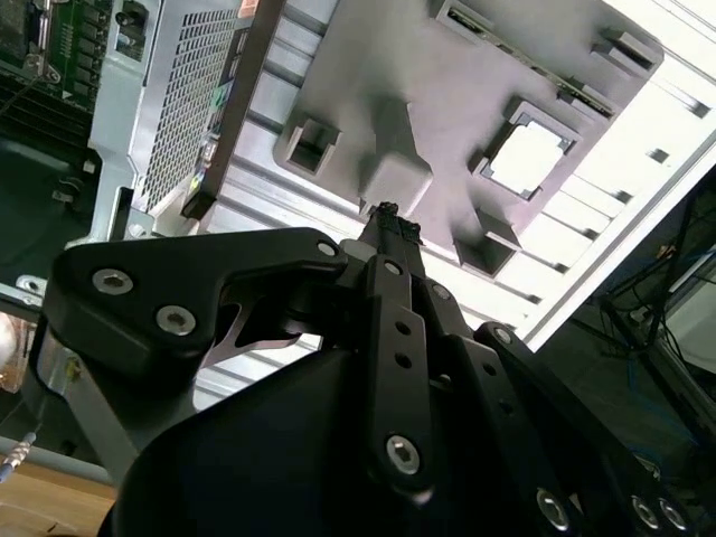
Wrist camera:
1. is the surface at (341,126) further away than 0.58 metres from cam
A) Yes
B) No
B
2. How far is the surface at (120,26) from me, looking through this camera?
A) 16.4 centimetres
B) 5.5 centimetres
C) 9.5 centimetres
A
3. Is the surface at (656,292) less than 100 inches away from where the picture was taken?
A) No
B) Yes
B
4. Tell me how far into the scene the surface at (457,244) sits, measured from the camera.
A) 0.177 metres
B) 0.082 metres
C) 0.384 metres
C
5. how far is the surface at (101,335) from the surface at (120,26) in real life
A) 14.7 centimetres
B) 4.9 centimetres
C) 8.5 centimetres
A
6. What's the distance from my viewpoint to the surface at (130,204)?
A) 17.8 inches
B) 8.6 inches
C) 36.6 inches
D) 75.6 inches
B
